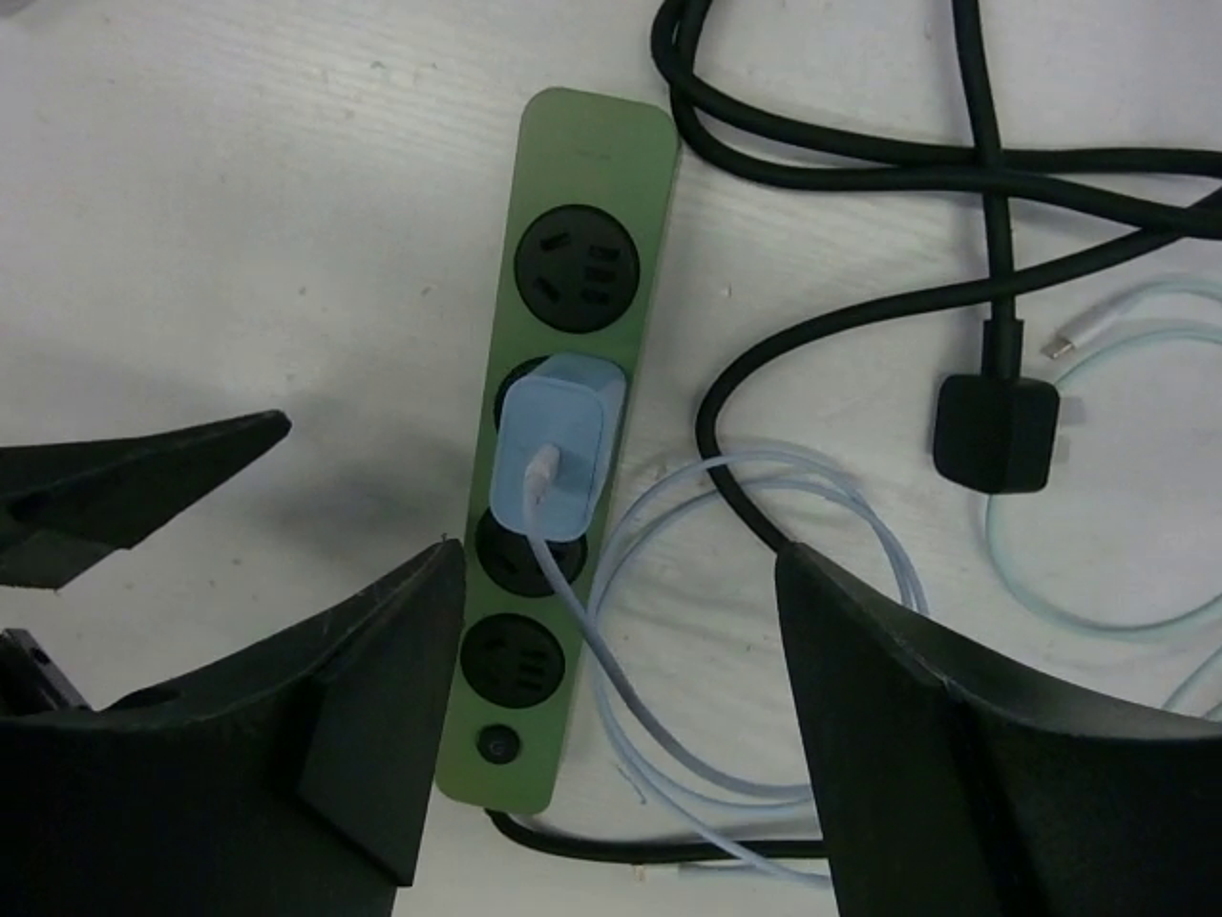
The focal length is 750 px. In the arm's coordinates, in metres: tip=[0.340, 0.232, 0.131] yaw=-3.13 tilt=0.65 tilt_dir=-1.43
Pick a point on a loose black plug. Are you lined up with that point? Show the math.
Loose black plug: at (993, 430)
Spot straight below the gripper: (657, 443)
Offset right in the image ≈ 0.100 m
Offset up in the image ≈ 0.012 m
Image right, in the arm's axes = (cos(yaw), sin(yaw)) = (cos(-3.13), sin(-3.13)) = (-1.000, -0.012)
Image up, in the arm's axes = (-sin(yaw), cos(yaw)) = (0.012, -1.000)
Move = offset right · image right + offset up · image up = 0.100 · (-1.000, -0.012) + 0.012 · (0.012, -1.000) = (-0.100, -0.013) m
Goal = tip + move = (0.340, 0.232) + (-0.100, -0.013) = (0.240, 0.219) m
Length of the move = √((-0.100)² + (-0.013)²) = 0.101 m
Lined up (within 0.02 m)? 0.101 ≥ 0.02, so no
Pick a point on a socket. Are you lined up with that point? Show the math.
Socket: at (575, 191)
Spot straight below the gripper: (657, 443)
Offset right in the image ≈ -0.022 m
Offset up in the image ≈ 0.079 m
Image right, in the arm's axes = (cos(yaw), sin(yaw)) = (cos(-3.13), sin(-3.13)) = (-1.000, -0.012)
Image up, in the arm's axes = (-sin(yaw), cos(yaw)) = (0.012, -1.000)
Move = offset right · image right + offset up · image up = -0.022 · (-1.000, -0.012) + 0.079 · (0.012, -1.000) = (0.023, -0.079) m
Goal = tip + move = (0.340, 0.232) + (0.023, -0.079) = (0.363, 0.153) m
Length of the move = √(0.023² + (-0.079)²) = 0.082 m
Lined up (within 0.02 m)? 0.082 ≥ 0.02, so no
